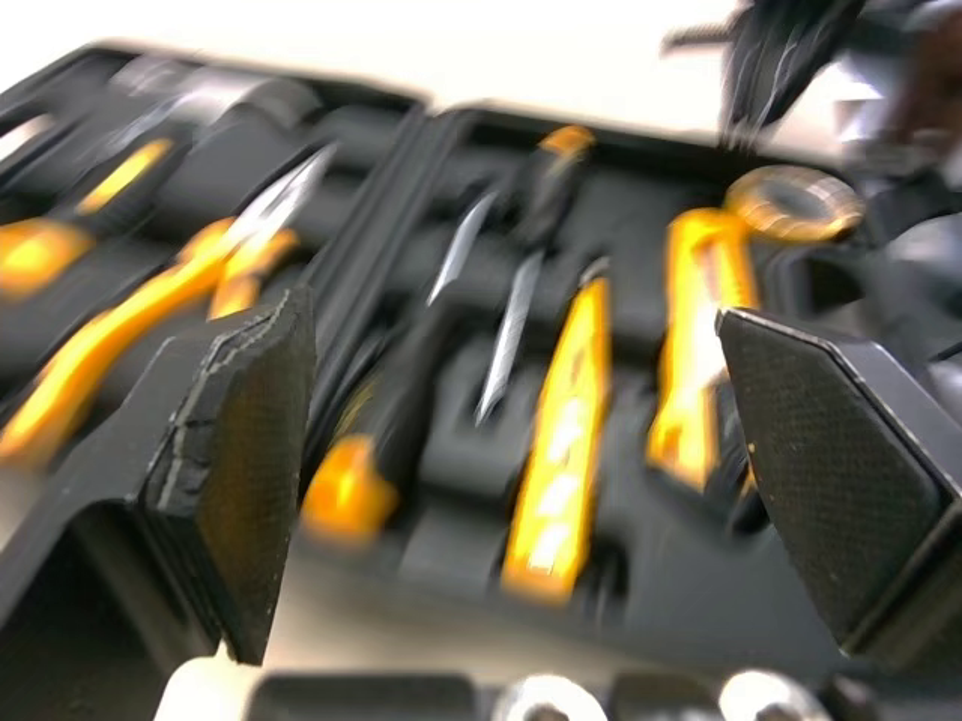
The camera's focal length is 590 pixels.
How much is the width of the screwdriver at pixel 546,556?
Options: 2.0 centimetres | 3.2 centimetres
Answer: 2.0 centimetres
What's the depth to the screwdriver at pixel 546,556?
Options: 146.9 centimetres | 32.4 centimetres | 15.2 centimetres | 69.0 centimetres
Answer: 15.2 centimetres
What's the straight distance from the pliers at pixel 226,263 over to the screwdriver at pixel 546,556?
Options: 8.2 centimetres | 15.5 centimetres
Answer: 15.5 centimetres
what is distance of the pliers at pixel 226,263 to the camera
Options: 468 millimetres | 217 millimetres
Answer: 217 millimetres
